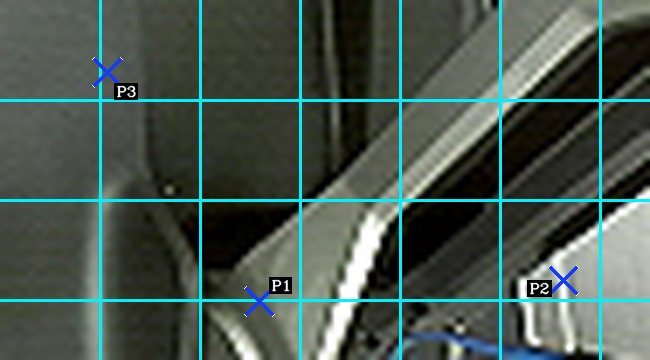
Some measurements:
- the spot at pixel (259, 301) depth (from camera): 12.2 inches
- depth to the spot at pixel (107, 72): 12.7 inches
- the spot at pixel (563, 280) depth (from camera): 57.4 inches
